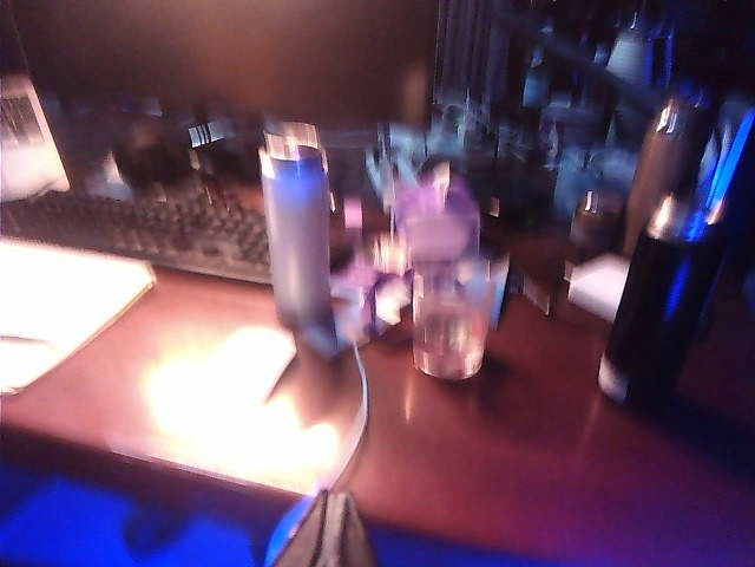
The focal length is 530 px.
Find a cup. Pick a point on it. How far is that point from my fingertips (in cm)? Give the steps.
Where the fingertips would meet: pixel (335, 499), depth: about 9.5 cm
Cup: pixel (452, 294), depth: about 51.1 cm
Ahead = object depth - fingertip depth = 51.1 - 9.5 = 41.6 cm
Right of the fingertips: about 7.1 cm
Down from the fingertips: about -2.9 cm
Straight-line distance = sqrt(ahead^2 + right^2 + down^2) = sqrt(41.6^2 + 7.1^2 + (-2.9)^2) = 42.3 cm
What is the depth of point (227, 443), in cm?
44.7
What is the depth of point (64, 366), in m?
0.520
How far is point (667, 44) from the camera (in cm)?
119.6
